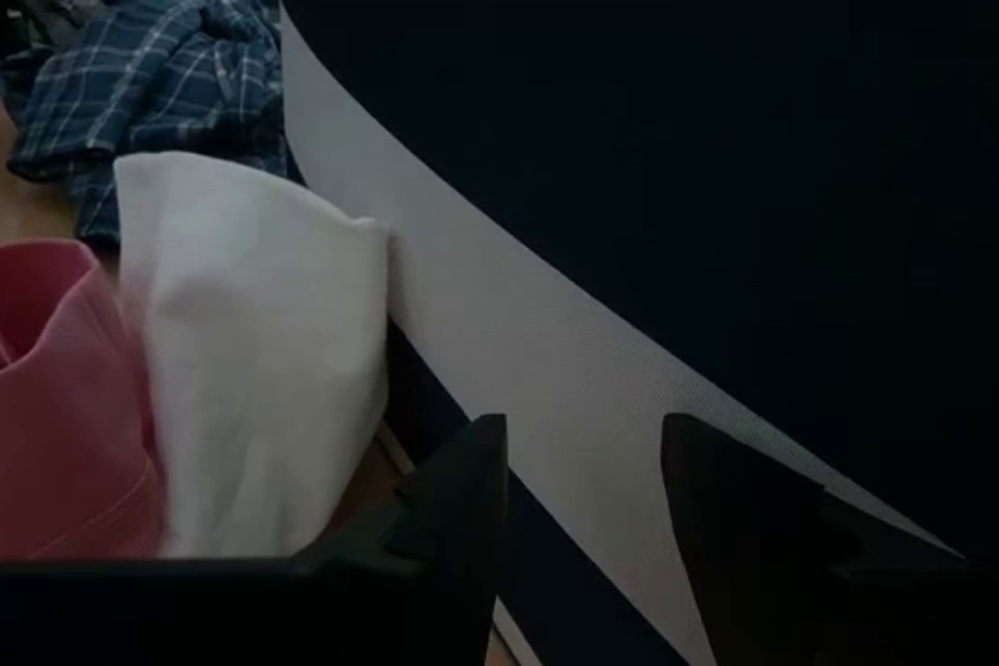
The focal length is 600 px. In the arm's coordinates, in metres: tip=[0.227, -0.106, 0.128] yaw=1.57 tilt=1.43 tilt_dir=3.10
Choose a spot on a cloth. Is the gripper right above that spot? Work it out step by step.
Cloth: at (254, 271)
Spot straight below the gripper: (583, 437)
Gap right in the picture ~ -0.083 m
Gap up in the picture ~ 0.067 m
Picture right, in the arm's axes = (cos(yaw), sin(yaw)) = (cos(1.57), sin(1.57)) = (0.001, 1.000)
Picture up, in the arm's axes = (-sin(yaw), cos(yaw)) = (-1.000, 0.001)
Move = gap right * picture right + gap up * picture up = -0.083 * (0.001, 1.000) + 0.067 * (-1.000, 0.001) = (-0.067, -0.083) m
Goal = tip + move = (0.227, -0.106) + (-0.067, -0.083) = (0.160, -0.189) m
Length of the move = sqrt((-0.067)**2 + (-0.083)**2) = 0.107 m
Lined up (within 0.02 m)? 0.107 >= 0.02, so no
